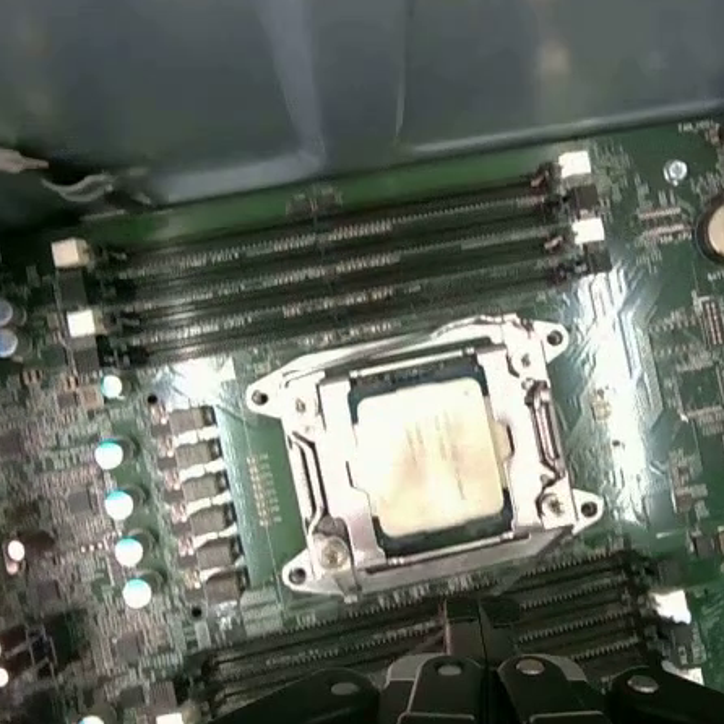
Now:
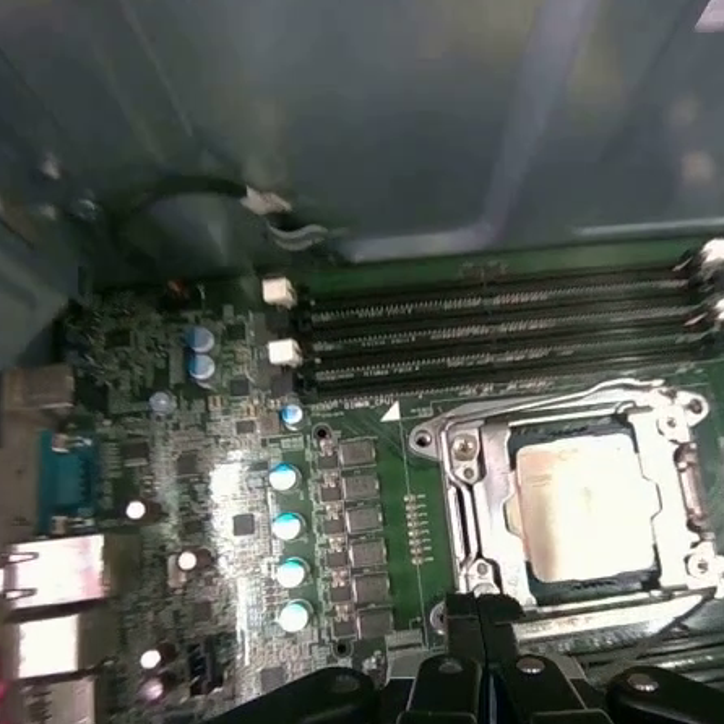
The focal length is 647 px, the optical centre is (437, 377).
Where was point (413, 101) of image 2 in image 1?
[130, 40]
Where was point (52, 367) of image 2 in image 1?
out of view
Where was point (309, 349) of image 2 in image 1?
[120, 314]
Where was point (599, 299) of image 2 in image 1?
[448, 226]
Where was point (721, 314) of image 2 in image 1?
[576, 237]
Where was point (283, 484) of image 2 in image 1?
[109, 461]
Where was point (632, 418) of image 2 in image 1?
[481, 358]
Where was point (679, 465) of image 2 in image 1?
[533, 403]
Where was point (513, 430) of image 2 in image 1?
[355, 382]
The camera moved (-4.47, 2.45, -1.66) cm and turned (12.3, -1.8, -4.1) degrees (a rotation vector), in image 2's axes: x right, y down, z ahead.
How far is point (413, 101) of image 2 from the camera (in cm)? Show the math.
Match in image 1: (130, 40)
Lens distortion: small
Without the rotation = (130, 40) rotated by (-12.3, 1.8, 4.1) degrees = (196, 186)
Disparity in x = 196 - 413 = -217 px
Pixels from centre = 196 - 437 = -241 px
Depth = (focal length * move right - pixels from centre * move ahead) / disparity = (647 * (-4.47) - (-241) * (-1.66)) / (-217) = (-2892.09 - 400.06) / (-217) = -3292.15 / (-217) = 15.2 cm
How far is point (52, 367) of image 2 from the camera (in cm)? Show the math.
Match in image 1: out of view, so can't triangulate
Estimated depth ≈ 18.2 cm
